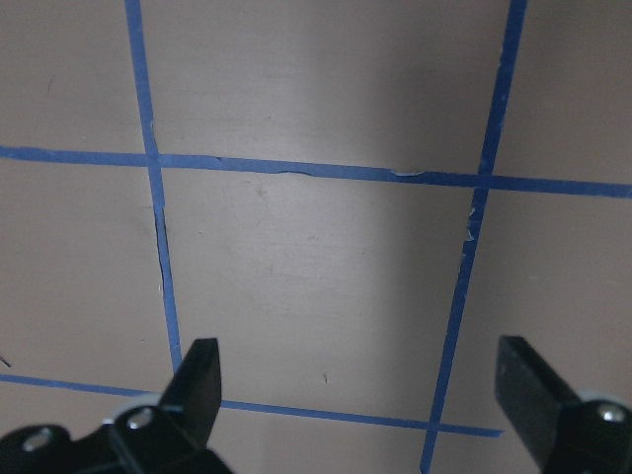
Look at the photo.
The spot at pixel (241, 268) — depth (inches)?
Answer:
Roughly 14.7 inches from the viewpoint.
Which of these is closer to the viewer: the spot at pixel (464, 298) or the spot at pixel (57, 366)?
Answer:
The spot at pixel (464, 298) is the nearer one.
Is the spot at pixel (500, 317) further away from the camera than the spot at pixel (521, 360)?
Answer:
yes
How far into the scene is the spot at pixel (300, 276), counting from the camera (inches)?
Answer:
Estimated at 14.6 inches.
